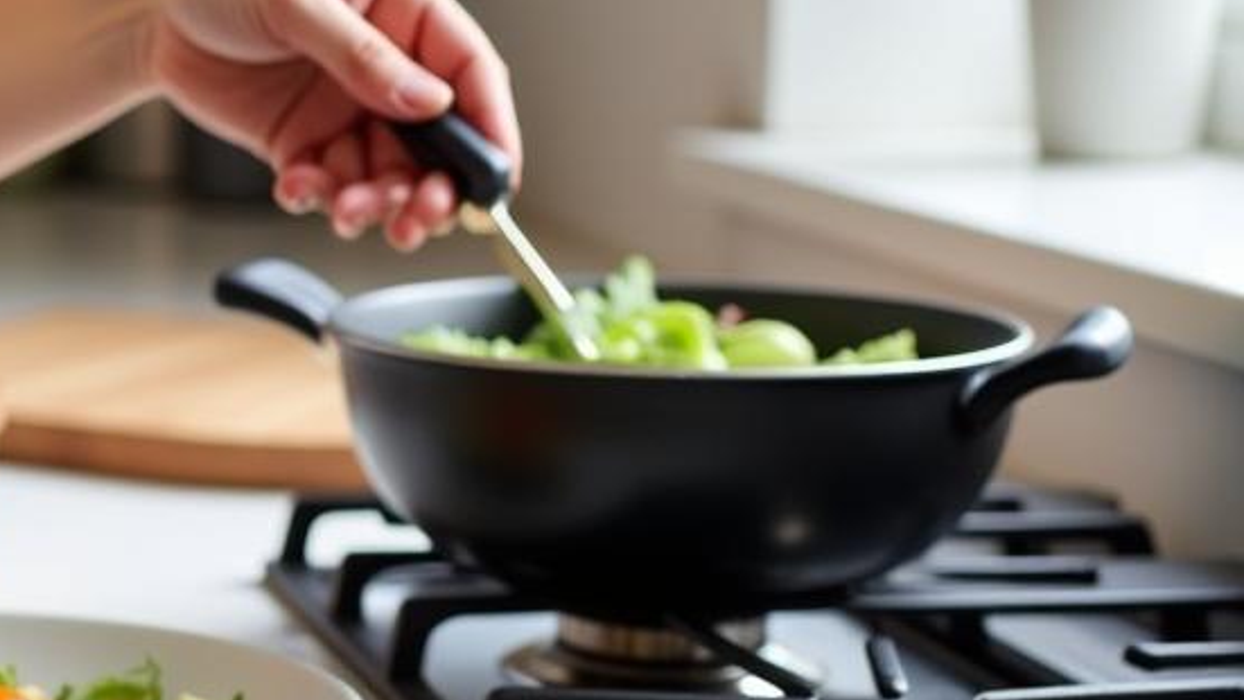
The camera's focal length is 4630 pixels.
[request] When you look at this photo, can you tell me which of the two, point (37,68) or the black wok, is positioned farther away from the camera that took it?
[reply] Point (37,68) is the farther one.
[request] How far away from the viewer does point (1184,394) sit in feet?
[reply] I'd estimate 6.1 feet.
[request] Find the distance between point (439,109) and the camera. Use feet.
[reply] Approximately 5.6 feet.
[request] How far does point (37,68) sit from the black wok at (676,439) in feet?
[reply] About 1.4 feet apart.
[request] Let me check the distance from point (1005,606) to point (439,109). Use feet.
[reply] ~0.9 feet
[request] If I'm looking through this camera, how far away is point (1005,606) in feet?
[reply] I'd estimate 5.5 feet.
